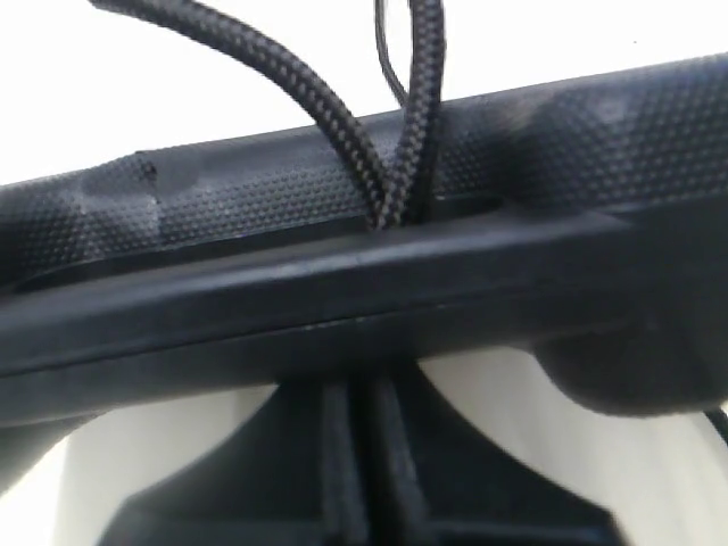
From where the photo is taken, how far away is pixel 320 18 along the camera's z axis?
395mm

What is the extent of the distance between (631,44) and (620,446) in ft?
0.77

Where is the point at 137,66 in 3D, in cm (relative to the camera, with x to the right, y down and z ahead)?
(-16.1, -13.0, 40.5)

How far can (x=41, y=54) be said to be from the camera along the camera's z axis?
0.43 meters

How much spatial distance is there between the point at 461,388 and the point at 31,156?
317 millimetres

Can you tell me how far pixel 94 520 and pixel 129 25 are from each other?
1.143 feet

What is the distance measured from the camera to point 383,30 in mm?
377

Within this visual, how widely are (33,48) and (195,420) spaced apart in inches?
13.51

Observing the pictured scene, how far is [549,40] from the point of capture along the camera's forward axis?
34.7cm

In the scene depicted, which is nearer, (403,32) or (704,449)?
(704,449)

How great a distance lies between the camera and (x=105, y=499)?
248 mm

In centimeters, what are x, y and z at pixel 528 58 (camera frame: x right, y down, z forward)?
(10.1, -11.5, 34.3)

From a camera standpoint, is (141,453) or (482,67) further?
(482,67)

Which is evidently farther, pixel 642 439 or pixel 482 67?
pixel 482 67

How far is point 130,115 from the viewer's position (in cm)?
37.9

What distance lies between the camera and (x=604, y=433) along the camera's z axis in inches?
9.02

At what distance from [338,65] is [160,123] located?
12.2 cm

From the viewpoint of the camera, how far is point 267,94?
0.37m

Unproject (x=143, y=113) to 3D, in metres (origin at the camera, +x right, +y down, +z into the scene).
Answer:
(-0.146, -0.090, 0.378)

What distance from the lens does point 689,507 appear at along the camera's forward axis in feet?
0.69

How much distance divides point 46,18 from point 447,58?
33.1 cm
